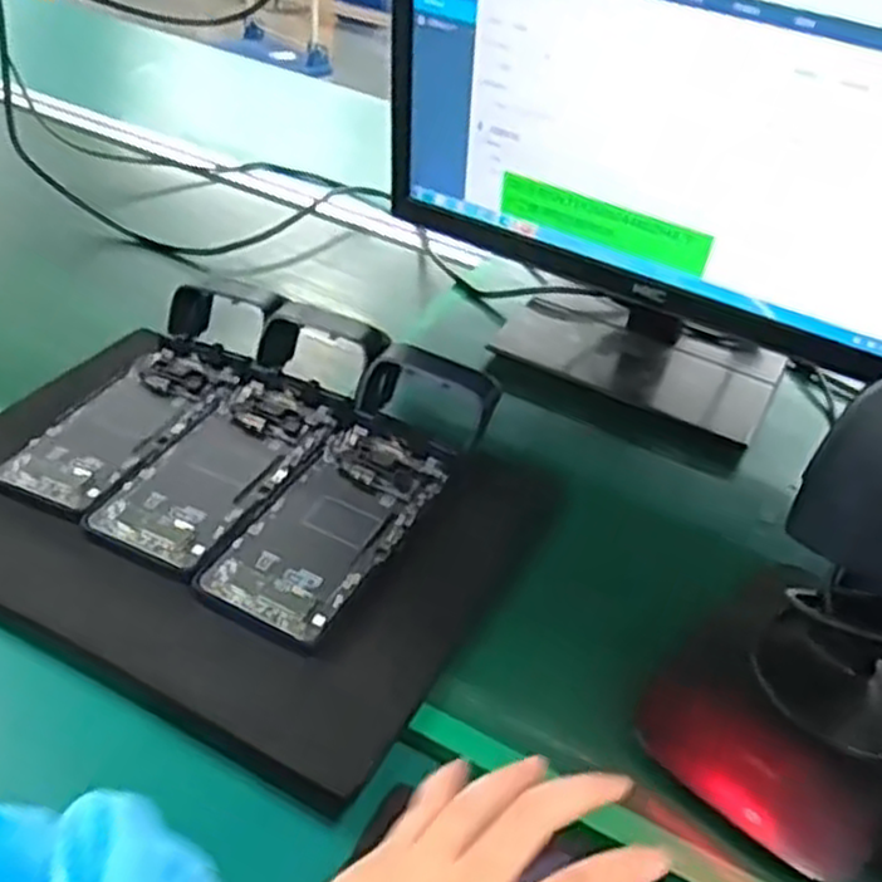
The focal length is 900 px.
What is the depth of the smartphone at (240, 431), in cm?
56.5
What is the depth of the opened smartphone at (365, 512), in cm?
52.4
